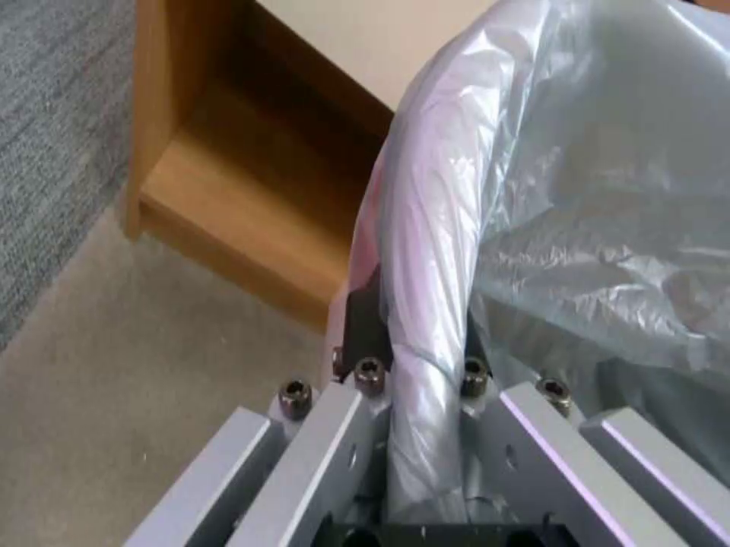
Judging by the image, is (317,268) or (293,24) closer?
(293,24)

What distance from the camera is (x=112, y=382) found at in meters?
0.364

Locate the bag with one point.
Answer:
[433,250]

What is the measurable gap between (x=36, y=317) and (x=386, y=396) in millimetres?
409

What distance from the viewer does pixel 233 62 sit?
1.765ft

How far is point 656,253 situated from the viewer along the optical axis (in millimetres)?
164

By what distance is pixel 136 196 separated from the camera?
390mm

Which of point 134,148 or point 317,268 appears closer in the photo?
point 134,148

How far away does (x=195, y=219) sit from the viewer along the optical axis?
0.406 metres

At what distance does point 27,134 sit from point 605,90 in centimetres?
55.3

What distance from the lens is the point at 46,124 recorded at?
435 mm

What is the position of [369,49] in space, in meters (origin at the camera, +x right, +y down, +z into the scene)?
(0.003, -0.118, 0.264)

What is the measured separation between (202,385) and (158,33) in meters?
0.259

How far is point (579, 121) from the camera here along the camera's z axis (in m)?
0.140

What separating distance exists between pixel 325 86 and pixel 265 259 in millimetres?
287

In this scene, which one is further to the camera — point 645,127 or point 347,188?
point 347,188

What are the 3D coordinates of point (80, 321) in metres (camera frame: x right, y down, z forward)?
(-0.285, 0.037, 0.371)

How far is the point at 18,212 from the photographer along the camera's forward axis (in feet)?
1.261
